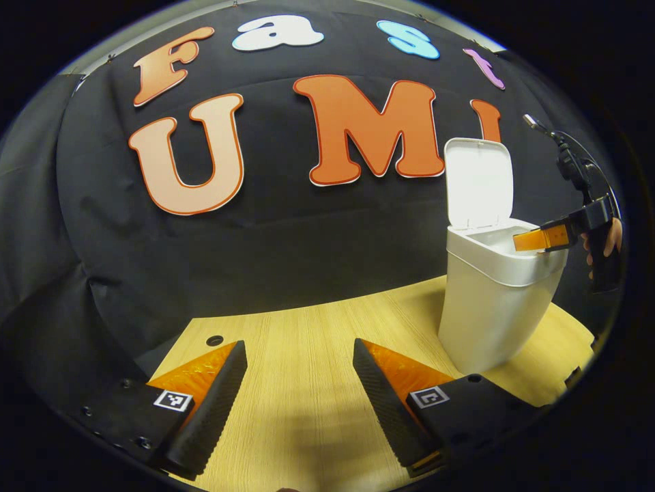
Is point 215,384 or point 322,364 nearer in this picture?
point 215,384

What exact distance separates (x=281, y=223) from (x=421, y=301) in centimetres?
46.7

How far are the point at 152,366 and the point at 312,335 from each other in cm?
54.1

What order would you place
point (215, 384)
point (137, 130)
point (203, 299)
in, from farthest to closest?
point (203, 299), point (137, 130), point (215, 384)

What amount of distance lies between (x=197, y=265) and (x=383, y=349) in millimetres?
530

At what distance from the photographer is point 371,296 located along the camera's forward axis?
0.65m

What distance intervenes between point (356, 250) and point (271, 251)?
0.695ft

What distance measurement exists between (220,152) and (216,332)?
0.55 metres

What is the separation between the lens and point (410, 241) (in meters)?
0.57

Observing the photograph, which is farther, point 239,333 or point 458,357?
point 239,333

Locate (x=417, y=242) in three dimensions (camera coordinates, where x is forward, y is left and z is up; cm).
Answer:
(58.0, -25.5, 1.3)

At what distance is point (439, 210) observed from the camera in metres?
0.55

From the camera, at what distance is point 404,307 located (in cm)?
58.1

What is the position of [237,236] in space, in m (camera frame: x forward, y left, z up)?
(0.487, 0.214, 0.026)

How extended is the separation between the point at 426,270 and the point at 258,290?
502 millimetres

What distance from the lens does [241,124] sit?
0.38 meters

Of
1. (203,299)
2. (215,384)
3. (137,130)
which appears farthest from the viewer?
(203,299)

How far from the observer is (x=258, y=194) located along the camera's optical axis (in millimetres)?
454

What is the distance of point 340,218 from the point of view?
51.4 cm

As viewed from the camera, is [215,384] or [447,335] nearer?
[215,384]

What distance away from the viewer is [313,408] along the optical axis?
29.8 cm

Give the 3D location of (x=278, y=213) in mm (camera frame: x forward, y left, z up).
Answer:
(482, 109, 84)

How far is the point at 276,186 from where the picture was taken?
1.492 ft
